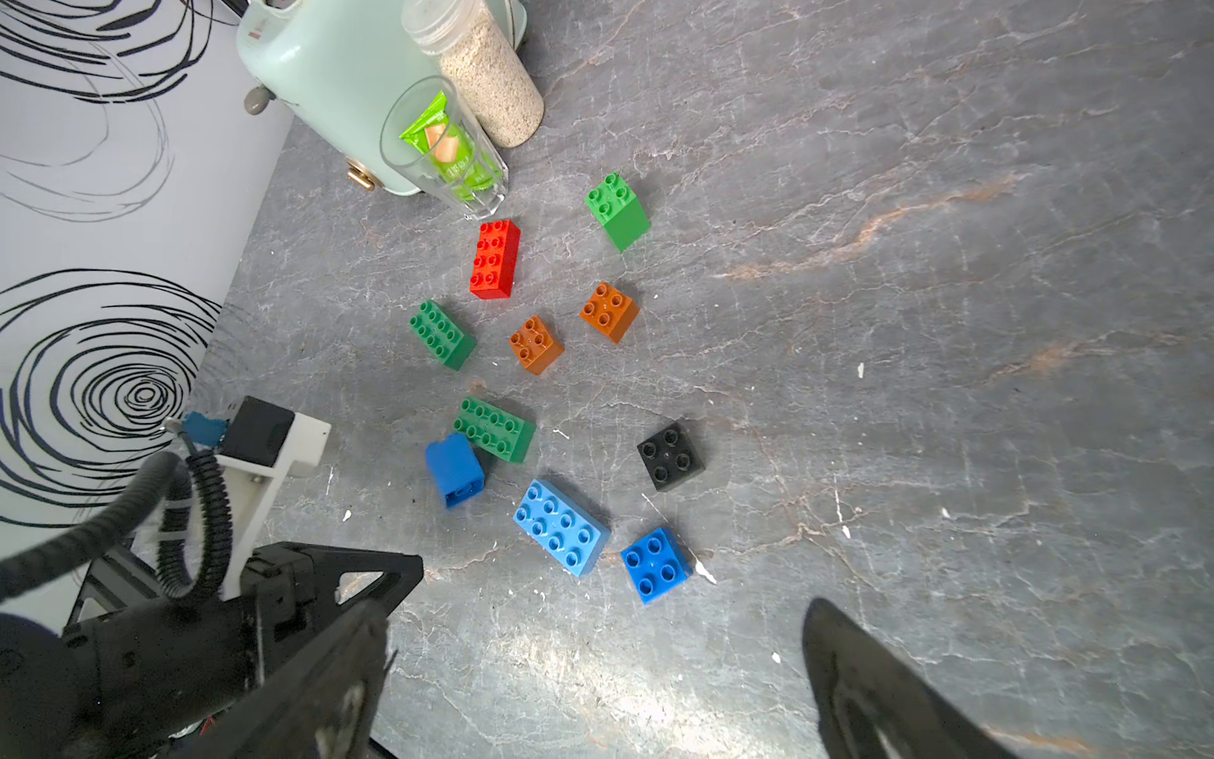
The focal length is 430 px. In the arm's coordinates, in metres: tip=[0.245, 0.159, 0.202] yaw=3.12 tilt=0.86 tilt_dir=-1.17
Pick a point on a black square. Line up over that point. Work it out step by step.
Black square: at (668, 454)
Spot straight below the gripper: (729, 557)
Offset right in the picture: about -0.030 m
Offset up in the picture: about 0.058 m
Picture right, in the arm's axes = (cos(yaw), sin(yaw)) = (cos(3.12), sin(3.12)) = (-1.000, 0.022)
Picture up, in the arm's axes = (-sin(yaw), cos(yaw)) = (-0.022, -1.000)
Move = offset right * picture right + offset up * picture up = -0.030 * (-1.000, 0.022) + 0.058 * (-0.022, -1.000) = (0.029, -0.059) m
New position = tip + move = (0.245, 0.159) + (0.029, -0.059) = (0.274, 0.100) m
Distance to move = sqrt(0.029^2 + (-0.059)^2) = 0.066 m
Already lined up (within 0.02 m)? 0.066 >= 0.02, so no
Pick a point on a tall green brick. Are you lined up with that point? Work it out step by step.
Tall green brick: at (444, 338)
Spot straight below the gripper: (729, 557)
Offset right in the picture: about -0.230 m
Offset up in the picture: about 0.162 m
Picture right, in the arm's axes = (cos(yaw), sin(yaw)) = (cos(3.12), sin(3.12)) = (-1.000, 0.022)
Picture up, in the arm's axes = (-sin(yaw), cos(yaw)) = (-0.022, -1.000)
Move = offset right * picture right + offset up * picture up = -0.230 * (-1.000, 0.022) + 0.162 * (-0.022, -1.000) = (0.226, -0.167) m
New position = tip + move = (0.245, 0.159) + (0.226, -0.167) = (0.471, -0.008) m
Distance to move = sqrt(0.226^2 + (-0.167)^2) = 0.281 m
Lined up (within 0.02 m)? 0.281 >= 0.02, so no
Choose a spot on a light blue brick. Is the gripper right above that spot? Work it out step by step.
Light blue brick: at (550, 517)
Spot straight below the gripper: (729, 557)
Offset right in the picture: about -0.116 m
Offset up in the picture: about 0.021 m
Picture right, in the arm's axes = (cos(yaw), sin(yaw)) = (cos(3.12), sin(3.12)) = (-1.000, 0.022)
Picture up, in the arm's axes = (-sin(yaw), cos(yaw)) = (-0.022, -1.000)
Move = offset right * picture right + offset up * picture up = -0.116 * (-1.000, 0.022) + 0.021 * (-0.022, -1.000) = (0.116, -0.024) m
New position = tip + move = (0.245, 0.159) + (0.116, -0.024) = (0.361, 0.135) m
Distance to move = sqrt(0.116^2 + (-0.024)^2) = 0.118 m
Lined up (within 0.02 m)? 0.118 >= 0.02, so no
